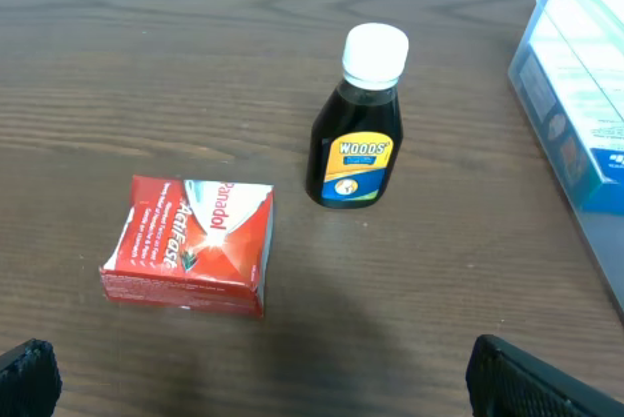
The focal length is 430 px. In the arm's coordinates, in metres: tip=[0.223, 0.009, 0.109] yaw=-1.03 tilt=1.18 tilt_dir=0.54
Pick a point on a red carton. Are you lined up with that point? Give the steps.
Red carton: at (188, 260)
Going straight down, the gripper lands: below the image
Gap right in the image ≈ -0.032 m
Gap up in the image ≈ 0.087 m
Image right, in the arm's axes = (cos(yaw), sin(yaw)) = (cos(-1.03), sin(-1.03)) = (0.515, -0.857)
Image up, in the arm's axes = (-sin(yaw), cos(yaw)) = (0.857, 0.515)
Move = gap right * image right + gap up * image up = -0.032 * (0.515, -0.857) + 0.087 * (0.857, 0.515) = (0.058, 0.072) m
Goal = tip + move = (0.223, 0.009) + (0.058, 0.072) = (0.281, 0.081) m
Distance to move = sqrt(0.058^2 + 0.072^2) = 0.092 m
Lined up (within 0.02 m)? 0.092 >= 0.02, so no
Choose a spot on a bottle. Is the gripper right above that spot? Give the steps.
Bottle: at (357, 133)
Going straight down, the gripper lands: below the image
Gap right in the image ≈ 0.057 m
Gap up in the image ≈ 0.148 m
Image right, in the arm's axes = (cos(yaw), sin(yaw)) = (cos(-1.03), sin(-1.03)) = (0.515, -0.857)
Image up, in the arm's axes = (-sin(yaw), cos(yaw)) = (0.857, 0.515)
Move = gap right * image right + gap up * image up = 0.057 * (0.515, -0.857) + 0.148 * (0.857, 0.515) = (0.156, 0.027) m
Goal = tip + move = (0.223, 0.009) + (0.156, 0.027) = (0.379, 0.036) m
Distance to move = sqrt(0.156^2 + 0.027^2) = 0.158 m
Lined up (within 0.02 m)? 0.158 >= 0.02, so no
